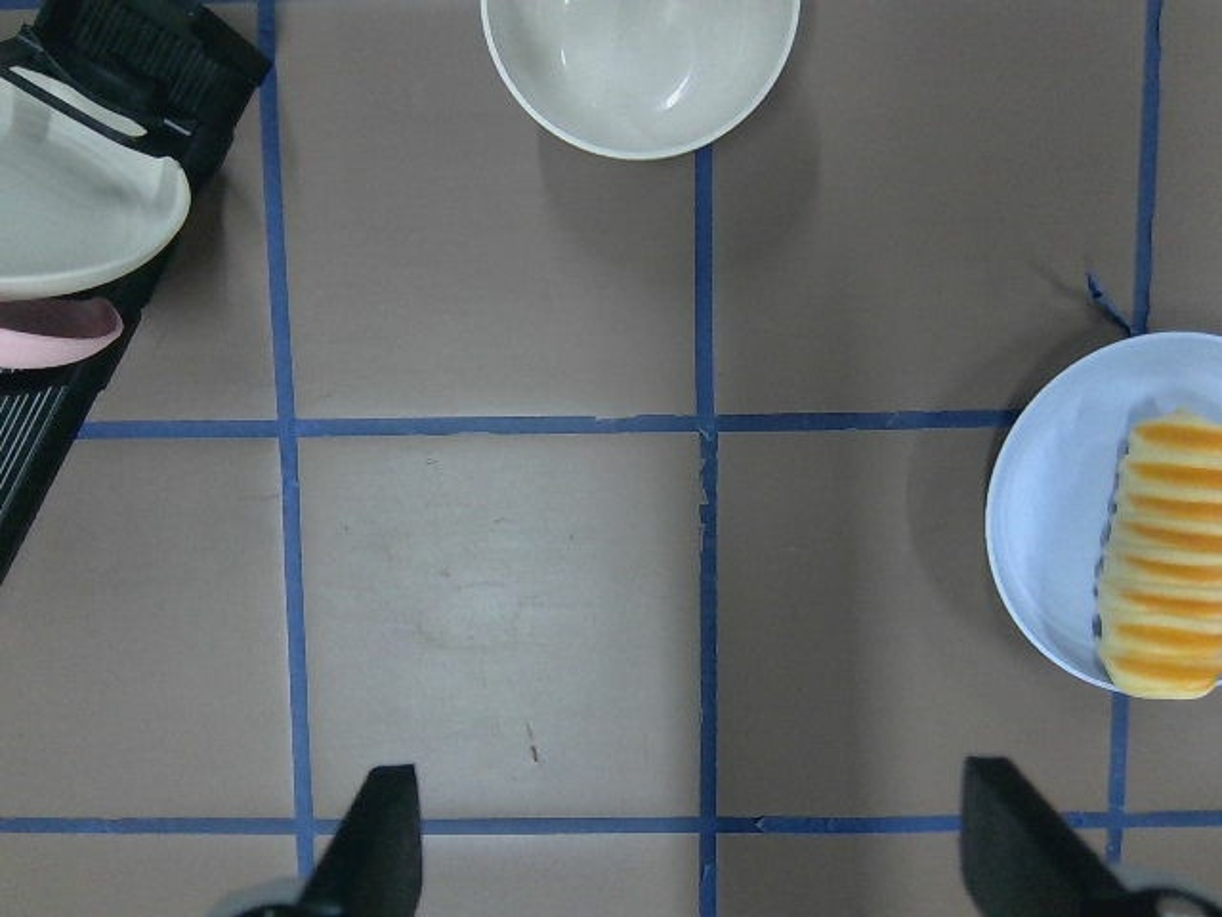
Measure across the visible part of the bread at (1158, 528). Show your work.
Real span ≈ 14.9 cm
Edges: (1158, 419), (1158, 698)
Span in pixels = 698 - 419 = 279 px
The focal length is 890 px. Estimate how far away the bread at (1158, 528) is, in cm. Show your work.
Distance from the camera = focal length * real span / span in pixels = 890 * 14.9 / 279 = 47.5 cm
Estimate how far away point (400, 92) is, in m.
0.484
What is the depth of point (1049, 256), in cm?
49.0
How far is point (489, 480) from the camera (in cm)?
50.6
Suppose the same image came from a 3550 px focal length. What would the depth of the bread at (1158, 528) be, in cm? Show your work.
Distance from the camera = focal length * real span / span in pixels = 3550 * 14.9 / 279 = 189.6 cm
